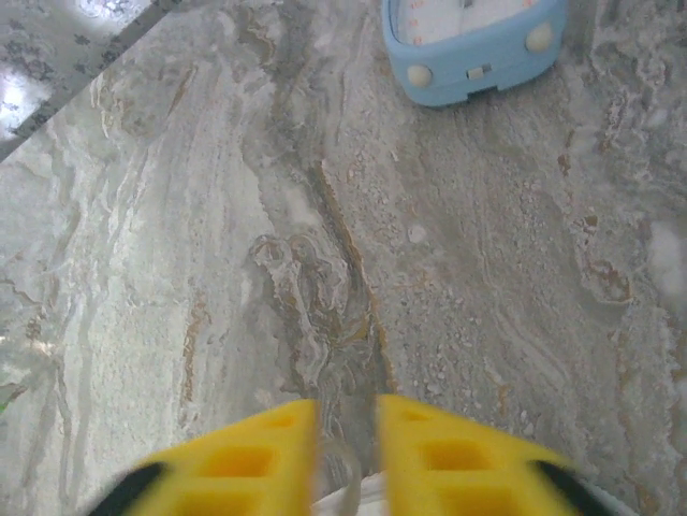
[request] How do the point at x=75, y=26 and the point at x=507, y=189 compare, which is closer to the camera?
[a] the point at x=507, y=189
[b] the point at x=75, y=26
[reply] a
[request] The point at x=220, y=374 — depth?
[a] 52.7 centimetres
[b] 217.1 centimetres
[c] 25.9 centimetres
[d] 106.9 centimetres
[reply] c
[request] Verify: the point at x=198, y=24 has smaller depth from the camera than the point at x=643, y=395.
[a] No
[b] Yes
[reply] a
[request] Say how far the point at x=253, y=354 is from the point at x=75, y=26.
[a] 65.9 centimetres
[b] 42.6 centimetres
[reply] b
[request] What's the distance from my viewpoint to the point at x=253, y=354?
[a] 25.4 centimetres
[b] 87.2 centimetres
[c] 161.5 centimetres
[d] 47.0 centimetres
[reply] a
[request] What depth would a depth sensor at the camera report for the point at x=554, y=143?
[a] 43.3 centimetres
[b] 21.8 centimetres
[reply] b
